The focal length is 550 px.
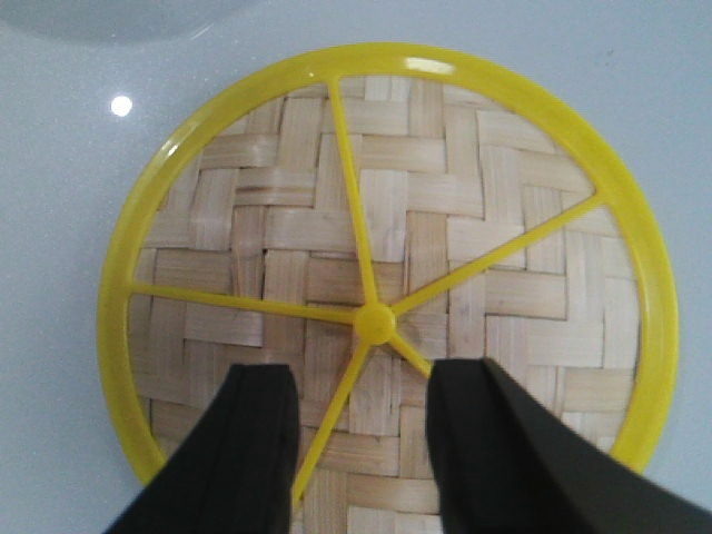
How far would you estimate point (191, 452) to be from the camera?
0.084 metres

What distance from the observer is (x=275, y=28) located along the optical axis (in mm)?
244

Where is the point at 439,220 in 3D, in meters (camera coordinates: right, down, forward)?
(0.031, -0.012, 0.196)

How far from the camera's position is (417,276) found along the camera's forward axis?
0.627 ft

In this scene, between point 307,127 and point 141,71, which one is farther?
point 141,71

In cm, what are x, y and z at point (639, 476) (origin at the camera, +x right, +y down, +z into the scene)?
(3.8, 2.9, 7.3)

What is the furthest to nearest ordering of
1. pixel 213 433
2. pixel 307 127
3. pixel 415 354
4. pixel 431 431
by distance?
pixel 307 127 > pixel 415 354 > pixel 431 431 > pixel 213 433

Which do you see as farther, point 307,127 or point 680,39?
point 680,39

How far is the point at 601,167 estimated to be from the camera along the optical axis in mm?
208

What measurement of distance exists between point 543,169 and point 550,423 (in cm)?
13.9

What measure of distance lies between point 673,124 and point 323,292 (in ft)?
0.538

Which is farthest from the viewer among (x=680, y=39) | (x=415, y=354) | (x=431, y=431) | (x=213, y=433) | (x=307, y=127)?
(x=680, y=39)

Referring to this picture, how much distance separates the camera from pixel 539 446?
0.261 ft

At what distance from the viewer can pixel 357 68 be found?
0.710 ft

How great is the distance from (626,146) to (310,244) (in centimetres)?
14.0

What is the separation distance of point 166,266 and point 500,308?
0.411 feet

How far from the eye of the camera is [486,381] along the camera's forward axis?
0.103 m

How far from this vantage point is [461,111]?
0.688 ft

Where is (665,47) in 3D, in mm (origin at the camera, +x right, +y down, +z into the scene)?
(133, -88, 234)

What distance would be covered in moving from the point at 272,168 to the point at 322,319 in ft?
0.200

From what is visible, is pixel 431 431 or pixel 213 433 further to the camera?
pixel 431 431

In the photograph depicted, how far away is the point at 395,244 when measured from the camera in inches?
7.61

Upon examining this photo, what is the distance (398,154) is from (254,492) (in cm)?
14.9
